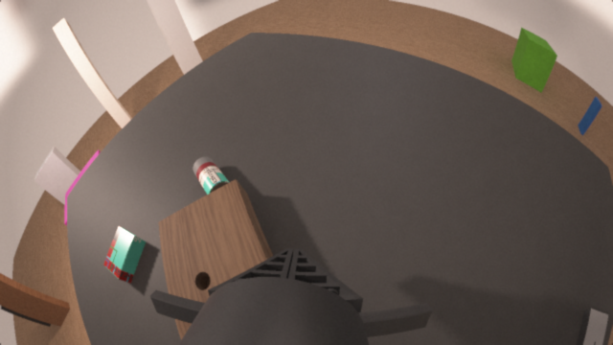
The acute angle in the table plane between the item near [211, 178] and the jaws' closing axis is 46 degrees.
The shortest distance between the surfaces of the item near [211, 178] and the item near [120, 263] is 103 millimeters.
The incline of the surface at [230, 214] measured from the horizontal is 0 degrees.
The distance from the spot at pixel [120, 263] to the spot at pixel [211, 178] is 153 millimeters.
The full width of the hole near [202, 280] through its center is 15 millimeters.
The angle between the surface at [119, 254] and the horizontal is 0 degrees.
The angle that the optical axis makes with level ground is 54 degrees.
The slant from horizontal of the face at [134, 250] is 89 degrees.
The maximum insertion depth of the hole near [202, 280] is 17 millimeters.
